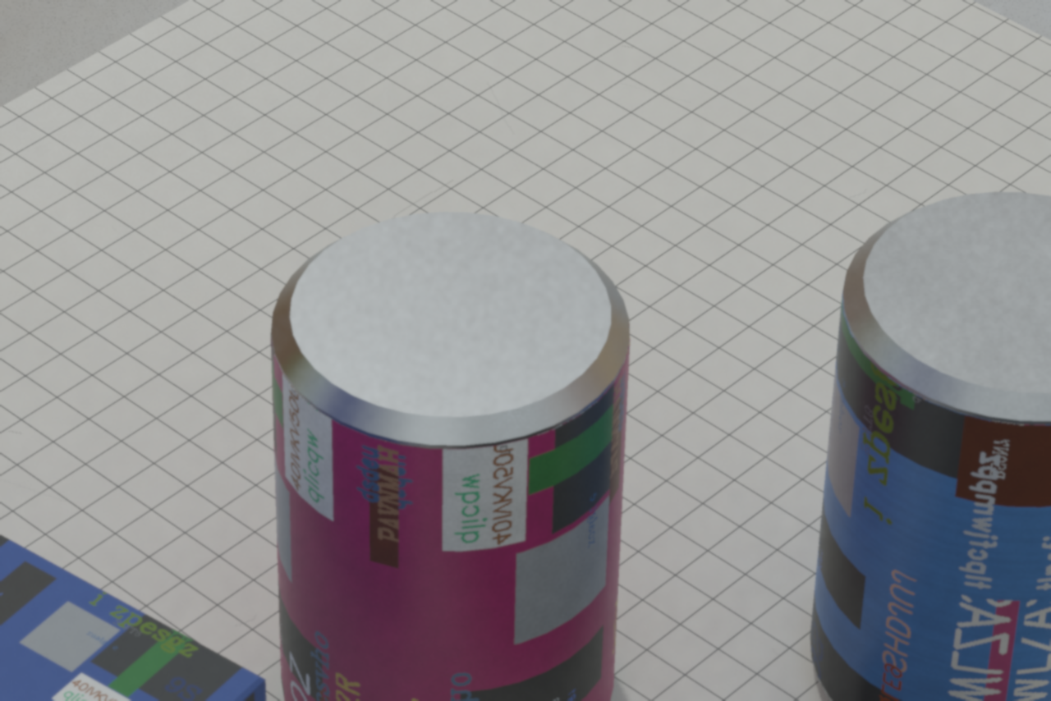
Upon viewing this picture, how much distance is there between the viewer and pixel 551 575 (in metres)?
0.799

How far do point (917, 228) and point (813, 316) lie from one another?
0.495 ft

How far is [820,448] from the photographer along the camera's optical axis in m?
0.928

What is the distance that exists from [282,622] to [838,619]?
0.397ft

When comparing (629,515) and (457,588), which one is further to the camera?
(629,515)

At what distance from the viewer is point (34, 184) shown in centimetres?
100.0

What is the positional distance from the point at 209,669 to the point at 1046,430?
0.176 m

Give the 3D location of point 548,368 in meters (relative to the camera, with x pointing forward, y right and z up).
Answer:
(0.779, 0.005, -0.004)

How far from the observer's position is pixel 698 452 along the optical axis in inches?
36.44

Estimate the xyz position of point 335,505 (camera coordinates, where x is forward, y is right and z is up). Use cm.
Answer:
(78.8, -3.9, -3.2)

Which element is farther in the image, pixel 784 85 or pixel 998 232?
pixel 784 85

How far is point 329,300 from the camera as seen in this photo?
0.794m

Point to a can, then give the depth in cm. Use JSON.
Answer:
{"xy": [449, 465], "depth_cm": 77.0}

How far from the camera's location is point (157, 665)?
2.411 feet

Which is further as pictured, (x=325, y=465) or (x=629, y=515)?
(x=629, y=515)

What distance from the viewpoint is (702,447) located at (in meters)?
0.927

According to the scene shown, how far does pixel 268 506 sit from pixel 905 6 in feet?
0.872

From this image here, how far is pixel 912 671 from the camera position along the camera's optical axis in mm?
829
